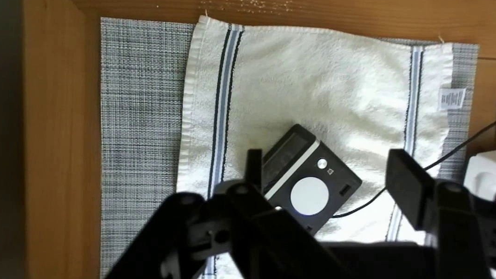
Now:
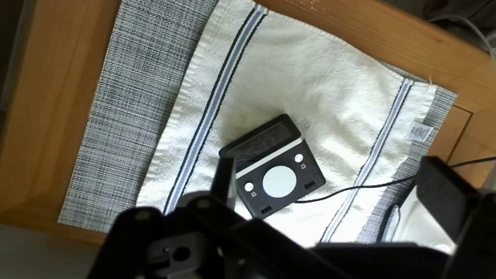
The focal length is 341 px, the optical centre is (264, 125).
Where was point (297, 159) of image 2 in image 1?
[321, 165]
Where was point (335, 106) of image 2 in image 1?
[348, 99]
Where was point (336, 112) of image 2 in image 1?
[350, 106]
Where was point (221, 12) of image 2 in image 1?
[199, 44]
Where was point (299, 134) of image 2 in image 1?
[314, 138]
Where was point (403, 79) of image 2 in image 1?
[411, 48]
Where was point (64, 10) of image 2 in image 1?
[51, 92]
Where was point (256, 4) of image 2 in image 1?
[230, 24]
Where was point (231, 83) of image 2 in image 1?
[230, 110]
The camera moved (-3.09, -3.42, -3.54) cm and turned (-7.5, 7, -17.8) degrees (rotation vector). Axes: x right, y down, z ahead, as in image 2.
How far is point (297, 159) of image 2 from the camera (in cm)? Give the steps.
Match in image 1: (321, 165)
Lens distortion: small
Without the rotation = (321, 165) rotated by (7.5, -7, 17.8) degrees = (271, 129)
Shift in y = 129 - 159 = -30 px
Pixels from centre = 129 - 125 = 4 px
Depth = (focal length · move down - pixels from centre · move ahead) / shift = (341 · (-3.42) - 4 · (-3.54)) / (-30) = (-1166.22 - (-14.16)) / (-30) = -1152.06 / (-30) = 38.4 cm
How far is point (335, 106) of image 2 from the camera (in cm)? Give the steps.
Match in image 1: (348, 99)
Lens distortion: small
Without the rotation = (348, 99) rotated by (7.5, -7, 17.8) degrees = (317, 76)
Shift in y = 76 - 106 = -30 px
Pixels from centre = 76 - 125 = -49 px
Depth = (focal length · move down - pixels from centre · move ahead) / shift = (341 · (-3.42) - (-49) · (-3.54)) / (-30) = (-1166.22 - 173.46) / (-30) = -1339.68 / (-30) = 44.7 cm
